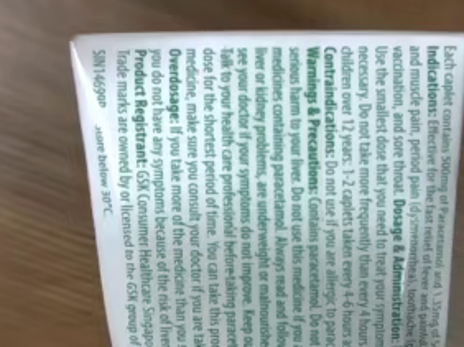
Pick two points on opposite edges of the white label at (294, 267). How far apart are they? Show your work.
Actual size ≈ 4.8 cm
Endpoints: (101, 267), (450, 267)
Apparent size = 450 − 101 = 349 px
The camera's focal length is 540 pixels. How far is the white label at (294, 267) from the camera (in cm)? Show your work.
Depth = focal length × actual size / apparent size = 540 × 4.8 / 349 = 7.4 cm
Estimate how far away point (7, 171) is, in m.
0.12
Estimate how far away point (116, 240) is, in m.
0.07
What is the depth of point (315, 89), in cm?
6.8
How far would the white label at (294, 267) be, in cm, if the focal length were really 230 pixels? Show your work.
Depth = focal length × actual size / apparent size = 230 × 4.8 / 349 = 3.2 cm
